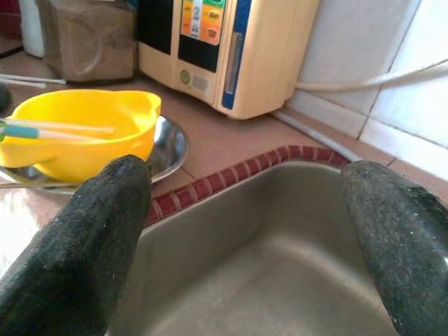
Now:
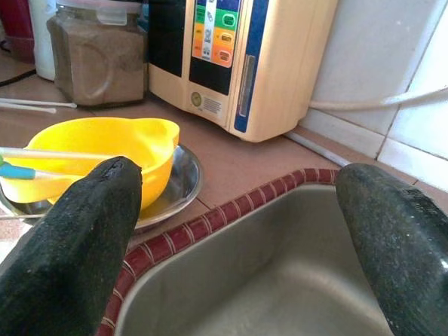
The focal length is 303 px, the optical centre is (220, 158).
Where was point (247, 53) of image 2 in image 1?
[234, 31]
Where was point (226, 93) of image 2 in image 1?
[214, 71]
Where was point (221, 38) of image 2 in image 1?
[209, 15]
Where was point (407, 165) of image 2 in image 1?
[387, 144]
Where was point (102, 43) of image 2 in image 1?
[91, 19]
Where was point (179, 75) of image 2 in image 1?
[168, 53]
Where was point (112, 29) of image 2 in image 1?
[101, 4]
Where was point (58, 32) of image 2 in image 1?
[46, 6]
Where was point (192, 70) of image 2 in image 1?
[181, 48]
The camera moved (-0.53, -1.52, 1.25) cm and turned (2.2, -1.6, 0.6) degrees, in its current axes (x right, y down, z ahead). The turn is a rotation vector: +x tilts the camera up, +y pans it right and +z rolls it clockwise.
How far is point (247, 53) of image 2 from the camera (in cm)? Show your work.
In image 1: (234, 31)
Lens distortion: small
Without the rotation = (234, 31) rotated by (-2.2, 1.6, -0.6) degrees = (241, 44)
Parallax in y = 44 − 53 = -9 px, too small to triangulate
Estimated depth ≈ 32.8 cm
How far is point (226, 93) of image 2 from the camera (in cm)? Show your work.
In image 1: (214, 71)
Lens distortion: small
Without the rotation = (214, 71) rotated by (-2.2, 1.6, -0.6) degrees = (222, 84)
Parallax in y = 84 − 93 = -9 px, too small to triangulate
Estimated depth ≈ 36.2 cm
